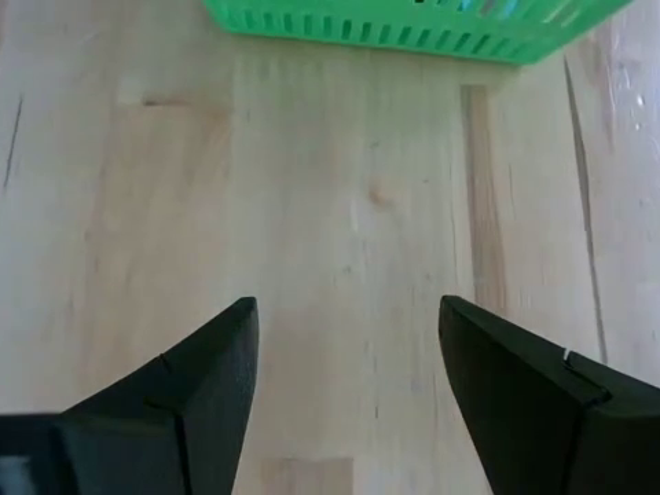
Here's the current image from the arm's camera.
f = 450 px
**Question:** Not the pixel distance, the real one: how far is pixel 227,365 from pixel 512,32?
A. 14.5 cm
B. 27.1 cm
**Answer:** A. 14.5 cm

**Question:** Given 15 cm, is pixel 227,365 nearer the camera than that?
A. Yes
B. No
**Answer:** A. Yes

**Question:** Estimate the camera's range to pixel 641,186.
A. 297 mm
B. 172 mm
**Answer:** B. 172 mm

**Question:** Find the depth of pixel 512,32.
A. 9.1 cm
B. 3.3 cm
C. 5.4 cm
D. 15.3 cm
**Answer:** D. 15.3 cm

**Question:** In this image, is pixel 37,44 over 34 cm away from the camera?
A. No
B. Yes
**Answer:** A. No

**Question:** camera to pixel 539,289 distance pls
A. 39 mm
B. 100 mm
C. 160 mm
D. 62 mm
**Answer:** C. 160 mm

